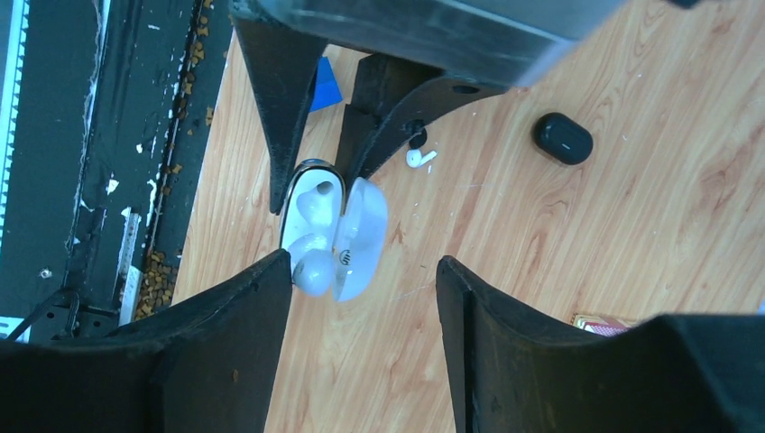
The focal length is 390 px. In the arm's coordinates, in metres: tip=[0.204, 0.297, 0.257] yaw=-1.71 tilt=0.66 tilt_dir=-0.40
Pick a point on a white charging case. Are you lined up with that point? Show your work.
White charging case: pixel (333, 227)
Spot straight below the gripper: (362, 258)
Gap right in the image ≈ -0.010 m
Gap up in the image ≈ 0.010 m
Image right, in the arm's axes = (cos(yaw), sin(yaw)) = (cos(-1.71), sin(-1.71)) = (-0.139, -0.990)
Image up, in the arm's axes = (-sin(yaw), cos(yaw)) = (0.990, -0.139)
Move = gap right * image right + gap up * image up = -0.010 * (-0.139, -0.990) + 0.010 * (0.990, -0.139) = (0.011, 0.009) m
Target = tip + move = (0.204, 0.297) + (0.011, 0.009) = (0.215, 0.306) m
Length of the move = sqrt(0.011^2 + 0.009^2) = 0.014 m
Lined up (within 0.02 m)? 0.014 < 0.02, so yes
